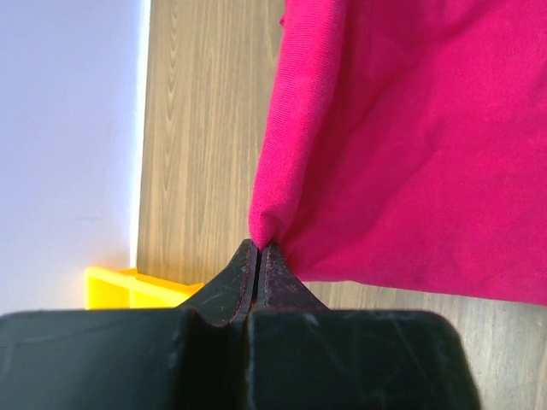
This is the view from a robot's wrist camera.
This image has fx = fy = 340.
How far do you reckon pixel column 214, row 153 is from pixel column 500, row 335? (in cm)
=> 30.6 centimeters.
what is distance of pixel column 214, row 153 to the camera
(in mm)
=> 378 millimeters.
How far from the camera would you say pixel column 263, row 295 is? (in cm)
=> 8.5 centimeters.
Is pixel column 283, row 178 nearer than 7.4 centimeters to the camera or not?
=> No.
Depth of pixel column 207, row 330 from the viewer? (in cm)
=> 4.4 centimeters.
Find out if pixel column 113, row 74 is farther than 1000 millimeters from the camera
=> No.
